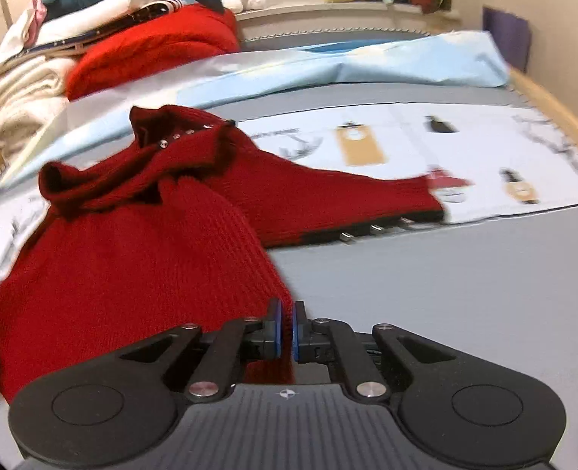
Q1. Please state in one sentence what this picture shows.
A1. The picture shows a black gripper in front of a dark red garment spread over a grey surface, with other folded fabrics in the background.

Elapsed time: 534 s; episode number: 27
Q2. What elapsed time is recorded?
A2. The recorded elapsed time is 534 s.

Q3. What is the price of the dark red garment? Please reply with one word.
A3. Unknown

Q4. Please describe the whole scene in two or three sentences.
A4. A dark red garment with an outstretched sleeve lies across a grey surface and a white fabric with a printed pattern. Behind it are a light blue strip of fabric and a pile of folded textiles, including a bright red one. The black jaws of a gripper occupy the bottom of the view.

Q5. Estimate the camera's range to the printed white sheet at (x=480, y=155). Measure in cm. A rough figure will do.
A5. 37 centimetres

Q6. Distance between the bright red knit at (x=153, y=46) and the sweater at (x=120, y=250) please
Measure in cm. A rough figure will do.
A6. 65 centimetres

